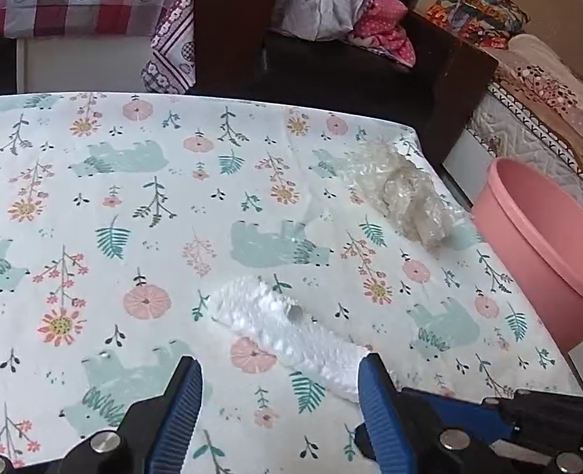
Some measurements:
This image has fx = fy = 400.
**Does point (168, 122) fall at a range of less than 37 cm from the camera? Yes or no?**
yes

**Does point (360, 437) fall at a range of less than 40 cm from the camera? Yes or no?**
yes

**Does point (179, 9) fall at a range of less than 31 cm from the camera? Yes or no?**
no

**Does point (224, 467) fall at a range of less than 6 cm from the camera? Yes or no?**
no

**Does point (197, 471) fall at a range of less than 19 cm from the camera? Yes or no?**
yes

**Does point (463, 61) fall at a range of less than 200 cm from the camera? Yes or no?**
yes

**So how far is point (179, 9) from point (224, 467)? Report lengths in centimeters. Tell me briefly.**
The straight-line distance between point (179, 9) and point (224, 467) is 89.7 cm.

